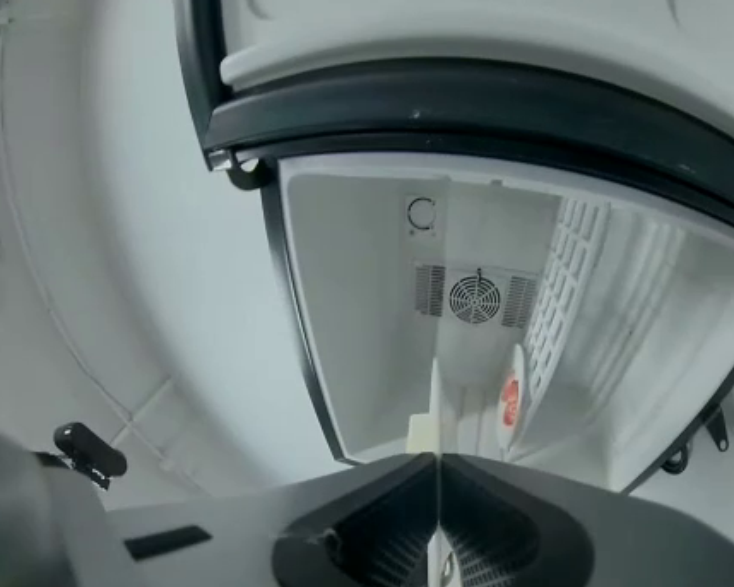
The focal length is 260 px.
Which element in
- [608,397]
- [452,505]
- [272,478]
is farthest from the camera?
[272,478]

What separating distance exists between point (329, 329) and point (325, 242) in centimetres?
9.1

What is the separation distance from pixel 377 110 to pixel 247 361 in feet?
4.03

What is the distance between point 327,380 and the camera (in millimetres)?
287

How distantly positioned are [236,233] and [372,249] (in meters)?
0.66

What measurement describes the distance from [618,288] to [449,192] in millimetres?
289

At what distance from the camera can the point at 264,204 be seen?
0.709ft

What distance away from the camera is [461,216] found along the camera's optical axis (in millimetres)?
342

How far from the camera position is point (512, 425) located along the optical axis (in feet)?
0.87

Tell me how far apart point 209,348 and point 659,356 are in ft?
5.16

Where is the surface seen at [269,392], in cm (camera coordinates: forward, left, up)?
(119.6, 47.9, -45.4)

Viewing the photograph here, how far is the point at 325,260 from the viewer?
0.25 meters

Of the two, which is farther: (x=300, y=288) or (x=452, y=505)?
(x=300, y=288)

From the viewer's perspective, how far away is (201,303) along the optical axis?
3.596 ft

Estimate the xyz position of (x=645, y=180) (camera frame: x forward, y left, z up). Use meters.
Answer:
(0.090, -0.151, 0.074)

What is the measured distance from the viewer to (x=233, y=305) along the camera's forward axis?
39.08 inches

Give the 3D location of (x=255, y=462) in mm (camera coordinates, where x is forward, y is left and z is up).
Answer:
(1960, 1026, -1386)

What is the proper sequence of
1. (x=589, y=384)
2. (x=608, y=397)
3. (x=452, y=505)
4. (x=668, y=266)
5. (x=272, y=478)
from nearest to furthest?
(x=452, y=505) < (x=668, y=266) < (x=608, y=397) < (x=589, y=384) < (x=272, y=478)

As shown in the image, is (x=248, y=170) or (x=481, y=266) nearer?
(x=248, y=170)

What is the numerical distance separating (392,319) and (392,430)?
185 millimetres

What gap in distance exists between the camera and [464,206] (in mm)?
334

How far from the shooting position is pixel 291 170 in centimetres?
19.4

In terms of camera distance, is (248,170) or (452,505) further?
(248,170)
